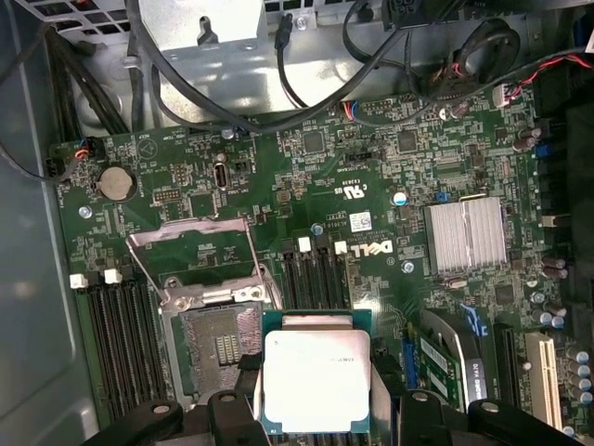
Estimate the true distance between point (481, 85) and point (468, 153). Round it. Reply in plain English.
Answer:
Close to 4 cm.
Distance between point (199, 350) and point (224, 102) please
Round it. Reply in plain English.
Answer:
roughly 16 cm
Can you tell how far point (481, 85) is from the camera? Round it. Reply in plain English.
Answer:
Estimated at 23 cm.
Point (468, 153): more than 50 cm from the lens or not? Reply YES or NO.
Answer:
NO.
distance camera point (199, 350)
Round it. Reply in plain English.
Answer:
Around 23 cm.
If you stretched a string from point (58, 365) straight to point (104, 281), how long would it be? Round it. Reply in plain English.
Answer:
Roughly 5 cm in a straight line.
